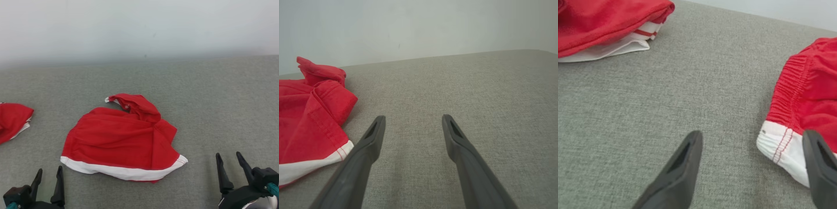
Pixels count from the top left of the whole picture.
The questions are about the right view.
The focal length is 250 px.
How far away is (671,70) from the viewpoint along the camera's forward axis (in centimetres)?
20.9

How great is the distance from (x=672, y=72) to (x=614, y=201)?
4.18 inches

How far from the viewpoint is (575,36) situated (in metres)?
0.193

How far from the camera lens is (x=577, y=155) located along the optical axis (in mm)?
151

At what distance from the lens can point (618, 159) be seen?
14.9 cm

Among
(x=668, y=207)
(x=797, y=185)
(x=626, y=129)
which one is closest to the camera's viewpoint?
(x=668, y=207)

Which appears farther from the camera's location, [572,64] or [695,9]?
[695,9]

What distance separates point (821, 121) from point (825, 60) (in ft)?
0.140

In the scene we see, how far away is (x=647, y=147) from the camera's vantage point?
155mm

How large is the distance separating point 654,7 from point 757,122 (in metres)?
0.126

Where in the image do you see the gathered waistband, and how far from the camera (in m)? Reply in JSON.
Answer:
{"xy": [791, 85], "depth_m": 0.149}

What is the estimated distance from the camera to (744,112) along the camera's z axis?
0.177 m

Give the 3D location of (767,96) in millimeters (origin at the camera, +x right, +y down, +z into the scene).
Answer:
(53, -7, 190)

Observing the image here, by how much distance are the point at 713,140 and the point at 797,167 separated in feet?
0.181

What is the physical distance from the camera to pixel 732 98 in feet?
0.614

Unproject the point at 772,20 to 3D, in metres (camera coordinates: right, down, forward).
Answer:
(0.098, -0.112, 0.328)

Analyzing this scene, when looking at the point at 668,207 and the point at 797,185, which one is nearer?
the point at 668,207

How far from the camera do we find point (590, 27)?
0.658 ft
